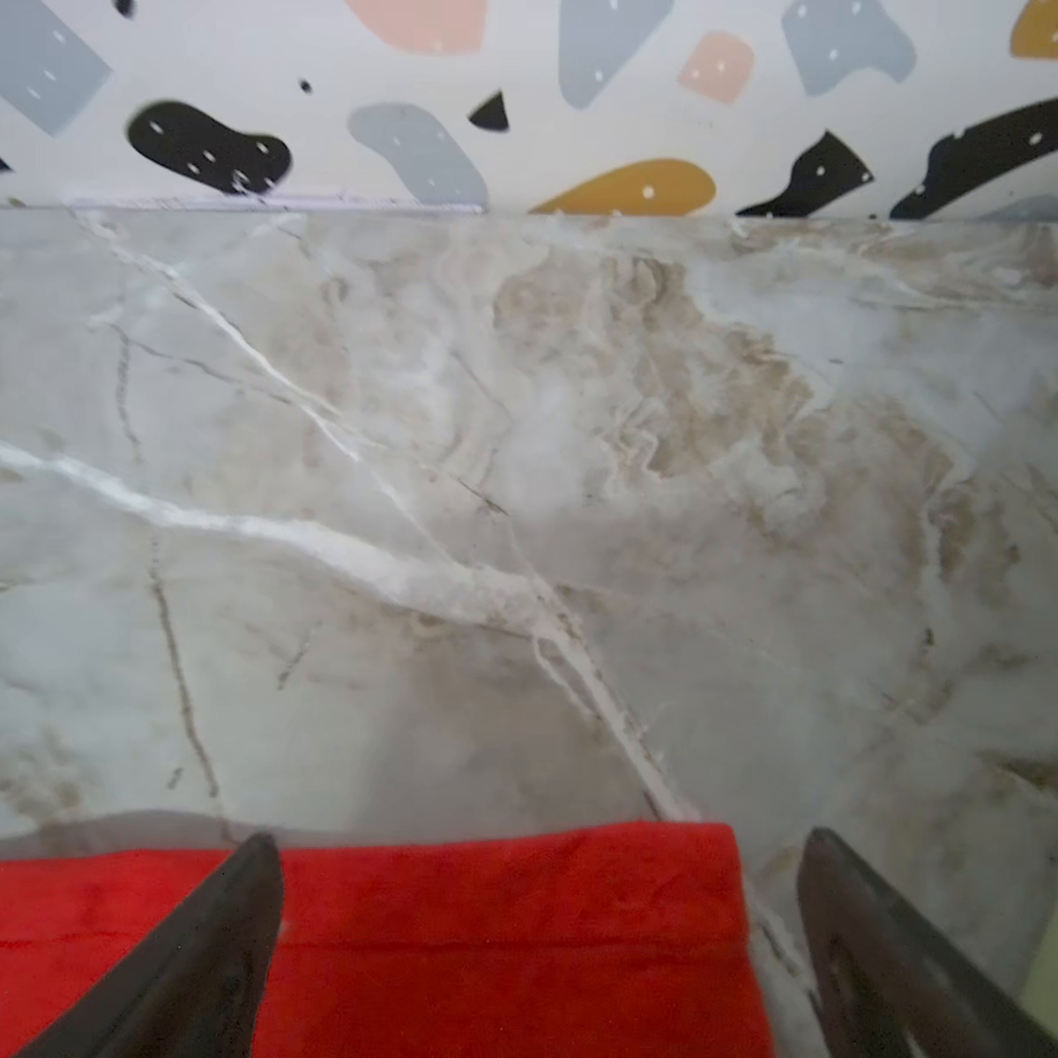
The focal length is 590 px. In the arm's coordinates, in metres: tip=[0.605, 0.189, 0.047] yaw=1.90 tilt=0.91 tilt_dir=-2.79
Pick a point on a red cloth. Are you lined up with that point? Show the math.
Red cloth: pixel (563, 945)
Where the gripper would land if lowered vertically: (538, 854)
Gap right in the picture ≈ 0.005 m
Gap up in the picture ≈ -0.013 m
Picture right, in the arm's axes = (cos(yaw), sin(yaw)) = (cos(1.90), sin(1.90)) = (-0.323, 0.946)
Picture up, in the arm's axes = (-sin(yaw), cos(yaw)) = (-0.946, -0.323)
Move = gap right × picture right + gap up × picture up = 0.005 × (-0.323, 0.946) + (-0.013) × (-0.946, -0.323) = (0.011, 0.009) m
Target = tip + move = (0.605, 0.189) + (0.011, 0.009) = (0.616, 0.198) m
Length of the move = √(0.011² + 0.009²) = 0.014 m
Lined up (within 0.02 m)? 0.014 < 0.02, so yes
